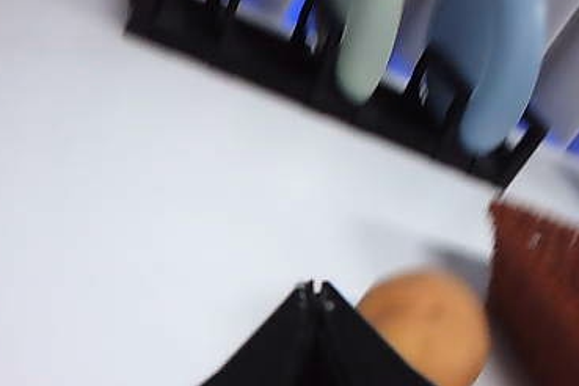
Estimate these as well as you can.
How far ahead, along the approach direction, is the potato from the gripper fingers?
about 15.5 cm

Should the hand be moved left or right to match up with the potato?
right

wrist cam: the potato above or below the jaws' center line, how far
10.7 cm down

